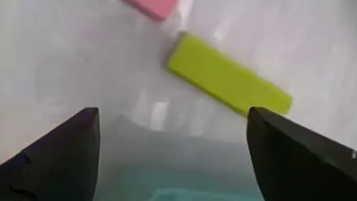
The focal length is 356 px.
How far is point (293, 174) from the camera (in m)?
0.079
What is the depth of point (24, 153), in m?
0.075
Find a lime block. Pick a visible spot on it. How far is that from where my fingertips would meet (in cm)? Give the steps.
Where the fingertips would meet: at (167, 127), depth ≈ 10.9 cm
Lime block: at (228, 74), depth ≈ 20.2 cm
Ahead = object depth − fingertip depth = 20.2 − 10.9 = 9.3 cm
Right of the fingertips ≈ 4.4 cm
Down from the fingertips ≈ -1.4 cm
Total distance = √(ahead² + right² + down²) = √(9.3² + 4.4² + (-1.4)²) = 10.4 cm
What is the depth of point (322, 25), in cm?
22.1
